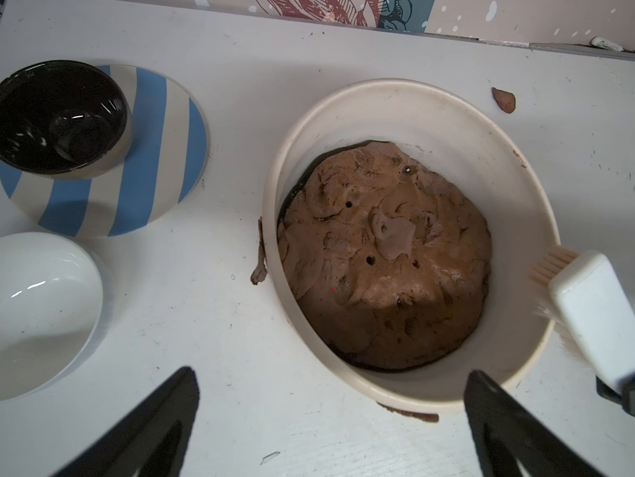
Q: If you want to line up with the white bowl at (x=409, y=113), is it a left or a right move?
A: Right
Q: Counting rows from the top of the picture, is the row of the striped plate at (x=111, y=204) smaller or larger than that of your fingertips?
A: Smaller
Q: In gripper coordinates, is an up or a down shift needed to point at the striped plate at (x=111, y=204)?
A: Down
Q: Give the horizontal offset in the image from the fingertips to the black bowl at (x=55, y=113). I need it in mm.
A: Left 283 mm
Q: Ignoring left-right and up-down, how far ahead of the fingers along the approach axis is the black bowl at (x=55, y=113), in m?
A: About 0.238 m
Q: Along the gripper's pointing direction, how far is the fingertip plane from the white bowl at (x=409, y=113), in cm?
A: About 18.1 cm
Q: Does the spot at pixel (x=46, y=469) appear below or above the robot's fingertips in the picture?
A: Below
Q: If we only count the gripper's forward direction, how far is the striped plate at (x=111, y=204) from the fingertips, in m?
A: About 0.213 m
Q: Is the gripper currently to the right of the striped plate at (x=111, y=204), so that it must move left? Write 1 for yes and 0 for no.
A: 1
